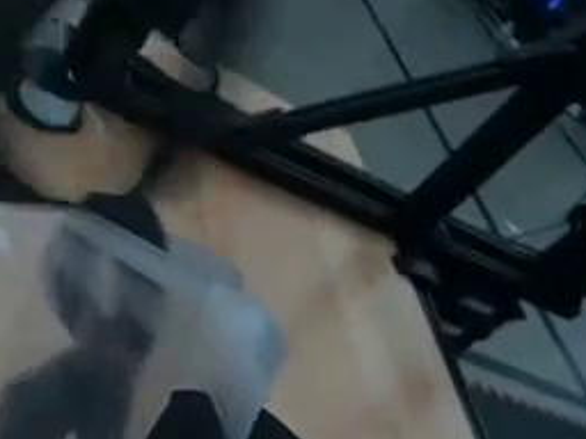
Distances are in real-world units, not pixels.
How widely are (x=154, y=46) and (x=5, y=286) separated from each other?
35.7 cm

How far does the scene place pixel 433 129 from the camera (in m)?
3.81

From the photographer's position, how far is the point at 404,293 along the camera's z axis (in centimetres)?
73.5

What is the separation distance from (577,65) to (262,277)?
329 mm

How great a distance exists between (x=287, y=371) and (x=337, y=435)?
0.184 feet

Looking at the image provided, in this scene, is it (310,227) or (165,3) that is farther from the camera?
(310,227)

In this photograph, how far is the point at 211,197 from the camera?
63.7 centimetres

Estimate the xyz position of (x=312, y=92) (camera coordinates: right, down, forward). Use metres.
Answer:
(0.060, -0.508, 3.129)

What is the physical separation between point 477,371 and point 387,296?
67.20 inches

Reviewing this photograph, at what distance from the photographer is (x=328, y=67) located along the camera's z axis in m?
3.44

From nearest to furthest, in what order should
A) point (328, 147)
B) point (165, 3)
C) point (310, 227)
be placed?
point (165, 3) < point (310, 227) < point (328, 147)

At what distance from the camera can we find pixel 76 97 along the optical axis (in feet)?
1.93

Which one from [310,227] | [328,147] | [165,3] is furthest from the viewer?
[328,147]

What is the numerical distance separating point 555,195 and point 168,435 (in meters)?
4.21

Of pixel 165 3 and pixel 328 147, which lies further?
pixel 328 147

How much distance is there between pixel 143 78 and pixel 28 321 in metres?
0.32

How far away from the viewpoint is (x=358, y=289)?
687mm

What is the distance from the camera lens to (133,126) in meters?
0.64

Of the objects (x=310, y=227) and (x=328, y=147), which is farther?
(x=328, y=147)

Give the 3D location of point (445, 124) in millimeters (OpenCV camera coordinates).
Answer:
(724, -460, 3949)

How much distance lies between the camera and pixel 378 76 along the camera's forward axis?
3793 mm

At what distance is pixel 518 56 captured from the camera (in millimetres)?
700

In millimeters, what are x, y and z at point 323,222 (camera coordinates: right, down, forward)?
(26, 4, 736)
